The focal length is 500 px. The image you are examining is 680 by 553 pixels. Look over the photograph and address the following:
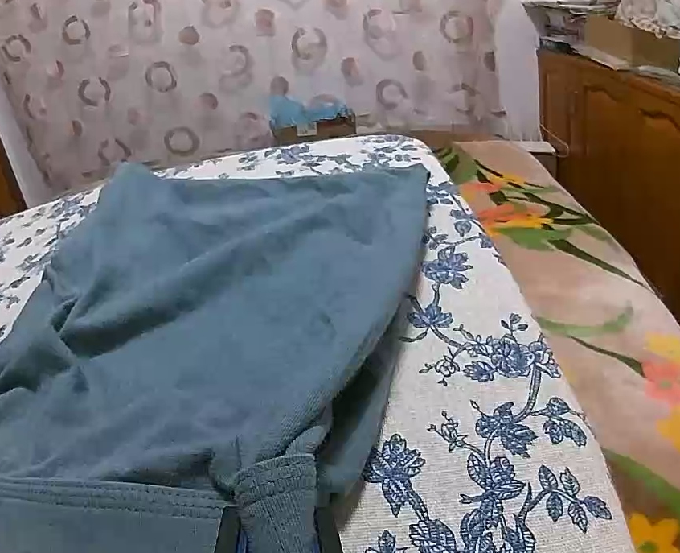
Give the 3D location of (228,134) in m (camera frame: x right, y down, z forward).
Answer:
(-0.447, -0.616, 2.039)

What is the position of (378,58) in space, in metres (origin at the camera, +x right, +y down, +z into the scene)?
(0.178, -0.903, 1.919)

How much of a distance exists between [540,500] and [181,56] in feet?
6.955

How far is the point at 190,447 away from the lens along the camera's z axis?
132 millimetres

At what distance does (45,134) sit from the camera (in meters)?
1.964

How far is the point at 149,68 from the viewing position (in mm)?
1879

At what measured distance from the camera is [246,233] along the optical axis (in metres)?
0.239

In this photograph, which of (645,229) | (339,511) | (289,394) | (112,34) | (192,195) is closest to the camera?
(339,511)

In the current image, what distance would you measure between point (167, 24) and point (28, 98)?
2.377 feet

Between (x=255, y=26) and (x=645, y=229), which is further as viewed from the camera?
(x=255, y=26)

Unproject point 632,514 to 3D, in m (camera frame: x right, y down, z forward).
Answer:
(0.272, 0.190, 0.357)

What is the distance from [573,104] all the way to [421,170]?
175.4 cm

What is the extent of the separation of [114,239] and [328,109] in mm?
1808

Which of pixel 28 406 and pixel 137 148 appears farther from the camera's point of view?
pixel 137 148

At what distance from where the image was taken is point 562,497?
11.8 cm

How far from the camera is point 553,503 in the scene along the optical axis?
4.62 inches

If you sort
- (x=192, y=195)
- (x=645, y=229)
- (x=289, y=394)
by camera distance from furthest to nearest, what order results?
(x=645, y=229), (x=192, y=195), (x=289, y=394)

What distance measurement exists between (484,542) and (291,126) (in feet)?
6.142

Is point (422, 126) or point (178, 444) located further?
point (422, 126)

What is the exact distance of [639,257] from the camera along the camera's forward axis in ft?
4.649

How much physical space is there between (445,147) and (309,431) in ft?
4.357

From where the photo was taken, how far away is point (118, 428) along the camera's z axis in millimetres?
146

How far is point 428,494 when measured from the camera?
0.412 ft
